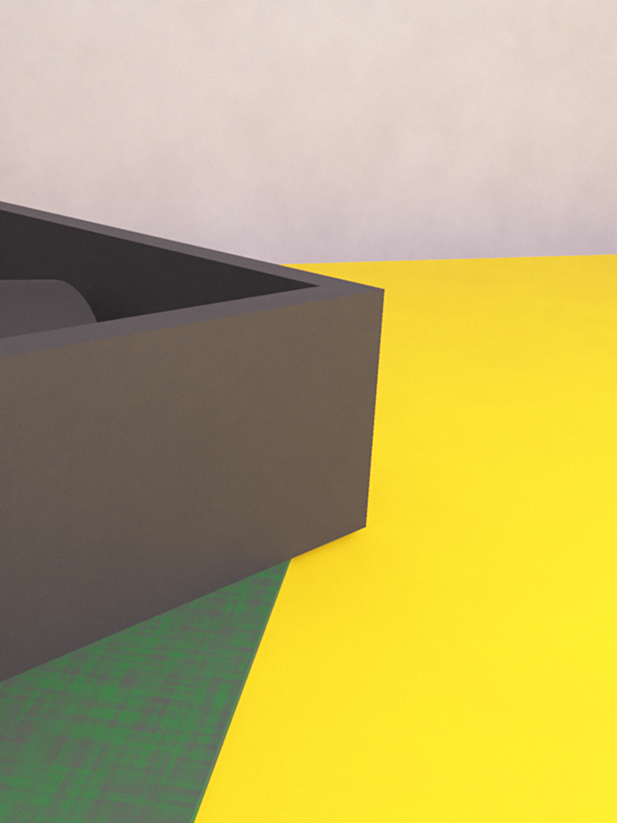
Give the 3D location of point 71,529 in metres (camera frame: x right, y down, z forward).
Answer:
(-0.054, 0.027, 0.241)

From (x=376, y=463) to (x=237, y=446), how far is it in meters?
0.122

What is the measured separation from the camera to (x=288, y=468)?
292mm

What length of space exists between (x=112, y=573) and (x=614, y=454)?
23.1cm

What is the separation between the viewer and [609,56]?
912mm

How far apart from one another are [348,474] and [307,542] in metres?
0.024

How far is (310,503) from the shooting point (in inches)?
11.95

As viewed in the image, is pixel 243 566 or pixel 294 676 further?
pixel 243 566

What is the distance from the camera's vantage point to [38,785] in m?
0.204

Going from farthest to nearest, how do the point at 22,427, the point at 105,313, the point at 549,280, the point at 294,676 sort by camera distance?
the point at 549,280 → the point at 105,313 → the point at 294,676 → the point at 22,427

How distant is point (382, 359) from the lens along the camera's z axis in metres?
0.526

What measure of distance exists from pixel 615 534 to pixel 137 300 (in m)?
0.177

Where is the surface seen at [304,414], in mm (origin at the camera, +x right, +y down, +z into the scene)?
(-1, 1, 292)

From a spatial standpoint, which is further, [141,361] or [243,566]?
[243,566]

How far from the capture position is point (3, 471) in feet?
0.732

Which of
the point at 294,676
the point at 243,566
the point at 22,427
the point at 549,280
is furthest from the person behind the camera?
the point at 549,280

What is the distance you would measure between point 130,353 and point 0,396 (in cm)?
3.4

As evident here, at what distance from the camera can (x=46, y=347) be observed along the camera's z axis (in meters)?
0.225

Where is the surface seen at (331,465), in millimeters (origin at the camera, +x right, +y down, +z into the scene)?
(7, 16, 306)

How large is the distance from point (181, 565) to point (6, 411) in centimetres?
7.1

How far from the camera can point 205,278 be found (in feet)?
1.103

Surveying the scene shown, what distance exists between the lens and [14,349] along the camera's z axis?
22.2 centimetres

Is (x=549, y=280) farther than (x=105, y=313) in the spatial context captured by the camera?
Yes
